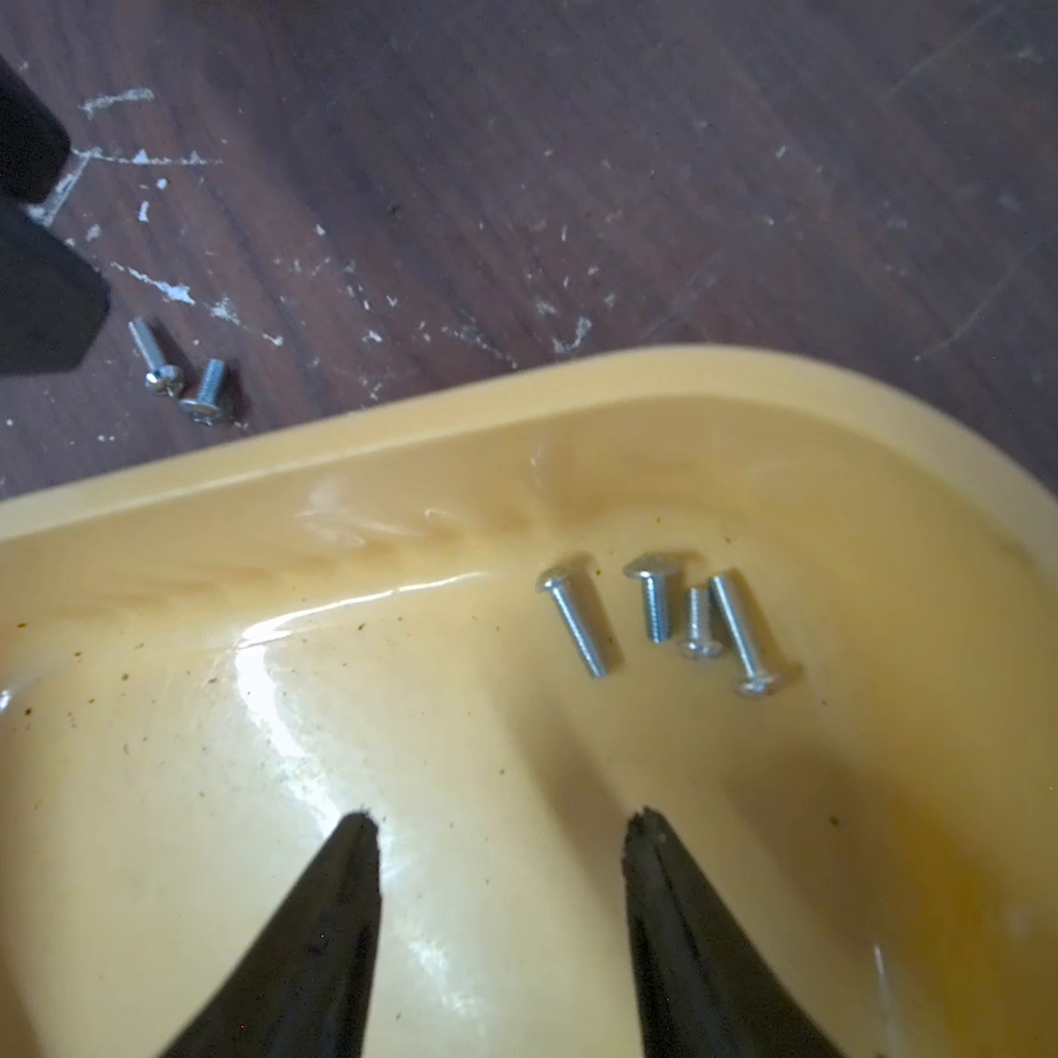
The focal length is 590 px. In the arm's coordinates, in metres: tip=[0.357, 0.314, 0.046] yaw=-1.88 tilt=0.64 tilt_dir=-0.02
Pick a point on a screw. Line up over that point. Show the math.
Screw: at (554, 582)
Going straight down, the gripper lands at: (527, 793)
Gap right in the image: about 0.006 m
Gap up in the image: about 0.043 m
Image right, in the arm's axes = (cos(yaw), sin(yaw)) = (cos(-1.88), sin(-1.88)) = (-0.304, -0.953)
Image up, in the arm's axes = (-sin(yaw), cos(yaw)) = (0.953, -0.304)
Move = gap right * image right + gap up * image up = 0.006 * (-0.304, -0.953) + 0.043 * (0.953, -0.304) = (0.039, -0.019) m
New position = tip + move = (0.357, 0.314) + (0.039, -0.019) = (0.396, 0.295) m
Distance to move = sqrt(0.039^2 + (-0.019)^2) = 0.043 m
Already lined up (within 0.02 m)? 0.043 >= 0.02, so no
